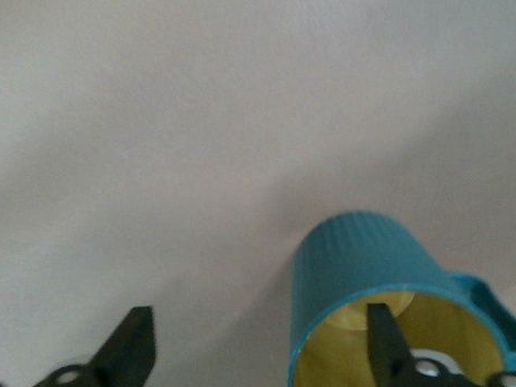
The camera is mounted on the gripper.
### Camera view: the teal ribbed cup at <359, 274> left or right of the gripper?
Right

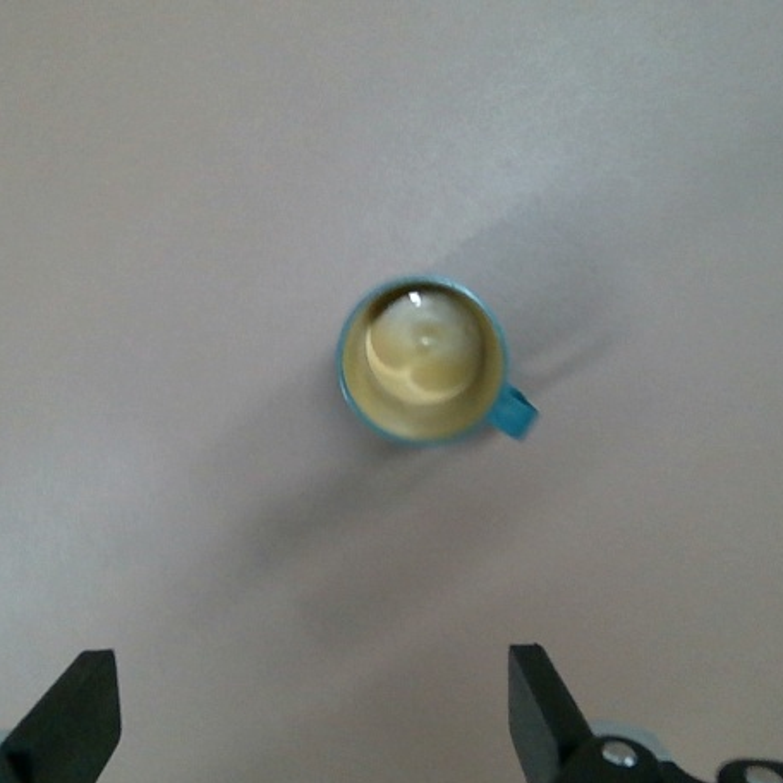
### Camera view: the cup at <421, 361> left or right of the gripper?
Right

